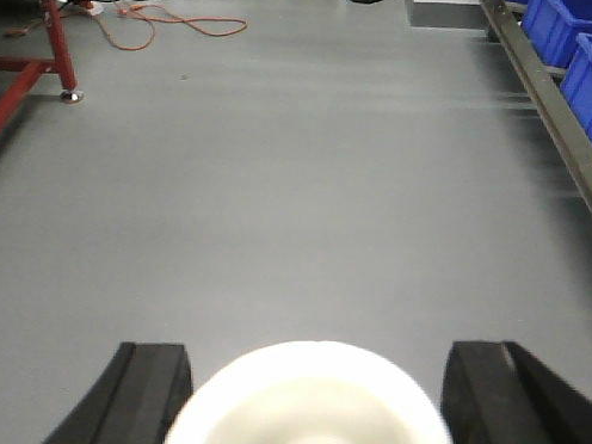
Measured from the camera, pixel (184,288) is 5.0 feet away.
Pixel (325,314) is at a depth of 4.8 feet.
The segment joining pixel (316,432) and pixel (184,288) has a length of 4.7 feet.
Of pixel (135,57) and pixel (316,432), the camera is farther from pixel (135,57).
Comparing pixel (455,109) and pixel (205,250), the smaller distance from the camera belongs to pixel (205,250).
